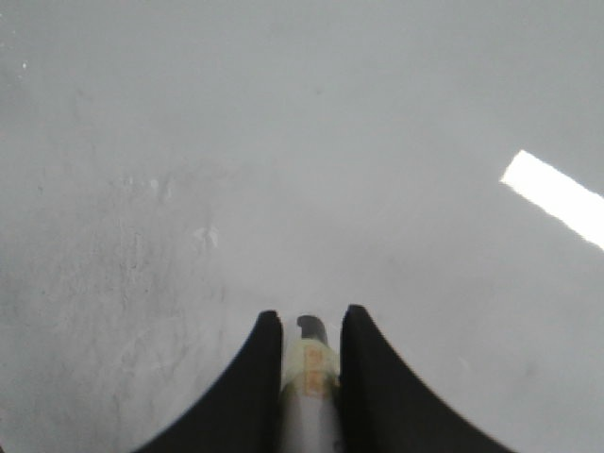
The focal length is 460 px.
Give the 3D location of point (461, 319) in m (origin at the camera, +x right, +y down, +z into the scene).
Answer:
(0.069, 0.046, 0.206)

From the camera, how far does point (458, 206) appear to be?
0.728ft

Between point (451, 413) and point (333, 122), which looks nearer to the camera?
point (451, 413)

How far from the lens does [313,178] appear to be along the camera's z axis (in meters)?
0.245

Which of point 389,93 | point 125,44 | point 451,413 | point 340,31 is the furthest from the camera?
point 125,44

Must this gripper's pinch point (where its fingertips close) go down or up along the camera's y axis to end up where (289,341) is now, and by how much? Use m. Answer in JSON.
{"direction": "down", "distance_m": 0.027}

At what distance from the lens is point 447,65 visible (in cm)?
24.7

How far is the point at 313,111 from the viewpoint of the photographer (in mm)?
258

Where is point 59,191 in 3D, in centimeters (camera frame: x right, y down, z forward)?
(-14.9, -1.6, 28.3)

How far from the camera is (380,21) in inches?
10.51

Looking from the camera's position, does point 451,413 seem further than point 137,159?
No

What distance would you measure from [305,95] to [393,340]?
0.462 feet

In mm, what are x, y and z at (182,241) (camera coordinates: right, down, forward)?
(-67, 13, 252)

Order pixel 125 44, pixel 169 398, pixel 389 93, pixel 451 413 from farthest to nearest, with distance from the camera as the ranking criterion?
pixel 125 44, pixel 389 93, pixel 169 398, pixel 451 413

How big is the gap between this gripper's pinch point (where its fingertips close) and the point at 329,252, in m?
0.114

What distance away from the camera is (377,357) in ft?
0.288

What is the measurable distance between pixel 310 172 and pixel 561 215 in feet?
0.396

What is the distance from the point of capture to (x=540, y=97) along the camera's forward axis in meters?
0.229

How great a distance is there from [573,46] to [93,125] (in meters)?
0.275

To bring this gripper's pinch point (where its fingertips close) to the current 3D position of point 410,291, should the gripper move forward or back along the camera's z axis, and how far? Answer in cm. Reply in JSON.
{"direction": "forward", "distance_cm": 9.8}

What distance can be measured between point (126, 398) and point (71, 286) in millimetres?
72

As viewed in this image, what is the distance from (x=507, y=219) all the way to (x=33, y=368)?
254mm

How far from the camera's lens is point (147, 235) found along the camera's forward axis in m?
0.258

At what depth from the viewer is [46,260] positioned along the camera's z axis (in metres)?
0.269

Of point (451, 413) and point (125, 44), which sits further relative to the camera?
point (125, 44)

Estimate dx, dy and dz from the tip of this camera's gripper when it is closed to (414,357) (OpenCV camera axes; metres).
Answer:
(0.048, 0.030, 0.088)

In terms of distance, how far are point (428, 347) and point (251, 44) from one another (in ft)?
0.661
